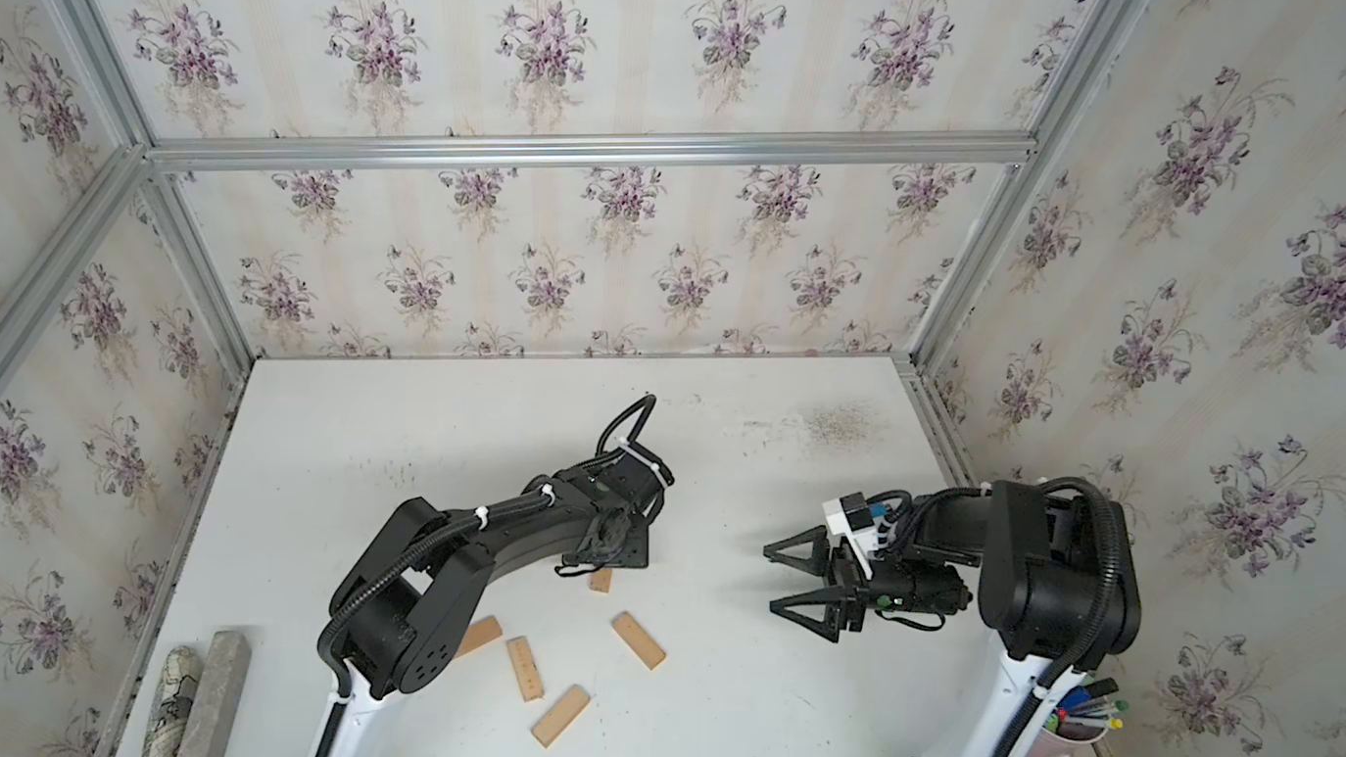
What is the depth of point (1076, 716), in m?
0.77
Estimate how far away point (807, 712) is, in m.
0.86
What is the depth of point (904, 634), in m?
0.79
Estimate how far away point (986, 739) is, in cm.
60.2
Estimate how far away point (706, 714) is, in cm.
86.1
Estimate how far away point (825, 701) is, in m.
0.88
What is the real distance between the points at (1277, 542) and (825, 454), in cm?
51.5
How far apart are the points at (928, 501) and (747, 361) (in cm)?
51.8
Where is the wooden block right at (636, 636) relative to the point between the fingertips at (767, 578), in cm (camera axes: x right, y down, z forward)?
-14.8, 8.8, 6.8
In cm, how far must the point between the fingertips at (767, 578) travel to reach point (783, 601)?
5.4
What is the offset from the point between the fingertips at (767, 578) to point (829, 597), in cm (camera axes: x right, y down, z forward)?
4.5, 0.5, -7.5
